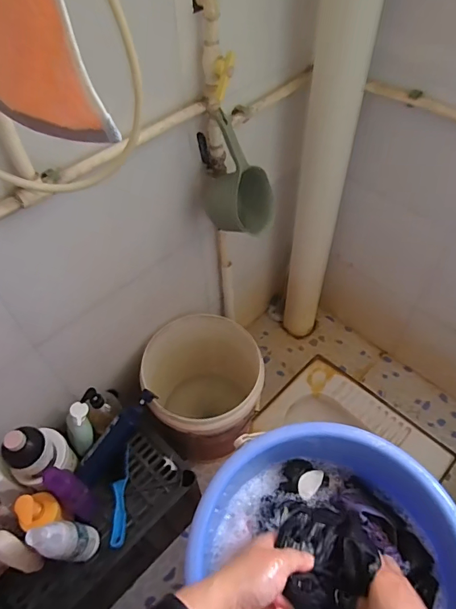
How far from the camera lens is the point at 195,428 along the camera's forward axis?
39.98 inches

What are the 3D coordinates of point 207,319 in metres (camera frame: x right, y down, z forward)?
(-0.057, 0.041, 1.211)

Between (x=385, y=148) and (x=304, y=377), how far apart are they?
752 millimetres

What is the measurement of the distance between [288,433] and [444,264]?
31.62 inches

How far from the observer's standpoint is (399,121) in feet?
3.01

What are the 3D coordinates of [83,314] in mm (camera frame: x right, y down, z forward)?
(-308, 21, 920)

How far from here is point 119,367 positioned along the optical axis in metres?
1.10

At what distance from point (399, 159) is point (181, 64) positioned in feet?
1.77

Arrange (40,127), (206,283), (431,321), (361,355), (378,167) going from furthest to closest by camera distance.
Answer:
(361,355) > (431,321) > (206,283) > (378,167) > (40,127)

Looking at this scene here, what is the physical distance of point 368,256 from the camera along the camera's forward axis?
48.76 inches

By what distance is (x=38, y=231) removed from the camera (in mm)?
712

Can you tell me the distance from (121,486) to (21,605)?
285 millimetres

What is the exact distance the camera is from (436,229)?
3.552 feet

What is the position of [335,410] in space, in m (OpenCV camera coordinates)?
(0.340, 0.336, 1.373)

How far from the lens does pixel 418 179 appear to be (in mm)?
1001

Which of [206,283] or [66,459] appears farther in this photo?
[206,283]

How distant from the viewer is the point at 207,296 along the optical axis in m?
1.19

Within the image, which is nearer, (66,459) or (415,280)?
(66,459)

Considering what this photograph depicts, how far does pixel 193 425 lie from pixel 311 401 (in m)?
0.52

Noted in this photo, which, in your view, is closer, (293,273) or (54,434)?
(54,434)

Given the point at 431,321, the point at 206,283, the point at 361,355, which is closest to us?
the point at 206,283

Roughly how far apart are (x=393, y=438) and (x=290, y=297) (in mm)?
531

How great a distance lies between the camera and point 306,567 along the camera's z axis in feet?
1.36
